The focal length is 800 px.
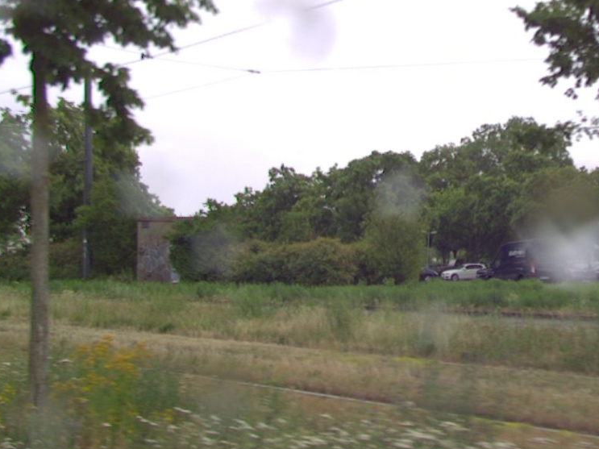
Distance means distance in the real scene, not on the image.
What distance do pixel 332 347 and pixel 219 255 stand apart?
77.6ft

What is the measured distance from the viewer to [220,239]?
1478 inches

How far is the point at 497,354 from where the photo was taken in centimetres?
1184

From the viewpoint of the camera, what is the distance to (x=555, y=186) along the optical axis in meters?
56.0

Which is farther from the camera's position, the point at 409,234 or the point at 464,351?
the point at 409,234

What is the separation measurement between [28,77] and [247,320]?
11872 mm

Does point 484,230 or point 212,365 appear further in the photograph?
point 484,230

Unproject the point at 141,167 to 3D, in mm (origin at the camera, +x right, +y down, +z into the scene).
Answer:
(-9300, -3334, 50935)

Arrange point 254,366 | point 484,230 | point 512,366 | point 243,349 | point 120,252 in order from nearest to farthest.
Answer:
point 512,366, point 254,366, point 243,349, point 120,252, point 484,230

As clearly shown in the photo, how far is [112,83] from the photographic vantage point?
19.3ft

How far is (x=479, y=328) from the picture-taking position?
44.9ft

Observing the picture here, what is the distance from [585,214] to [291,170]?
25.9 m

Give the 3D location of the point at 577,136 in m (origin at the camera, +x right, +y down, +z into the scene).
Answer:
(4.53, -1.40, 12.63)

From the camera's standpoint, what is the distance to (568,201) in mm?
52928

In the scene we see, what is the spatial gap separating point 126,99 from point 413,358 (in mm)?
7052

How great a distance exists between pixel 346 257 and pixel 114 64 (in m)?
27.1

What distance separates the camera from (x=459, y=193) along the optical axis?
241ft

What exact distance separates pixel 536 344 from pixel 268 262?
2284 cm

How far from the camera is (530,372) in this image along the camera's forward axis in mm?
9950

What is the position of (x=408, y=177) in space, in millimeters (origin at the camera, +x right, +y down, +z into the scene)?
(6709, -2788, 48643)

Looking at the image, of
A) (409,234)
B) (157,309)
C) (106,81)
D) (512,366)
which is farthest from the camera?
(409,234)

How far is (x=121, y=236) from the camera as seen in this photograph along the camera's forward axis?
138 ft

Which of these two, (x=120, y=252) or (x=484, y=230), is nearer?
(x=120, y=252)
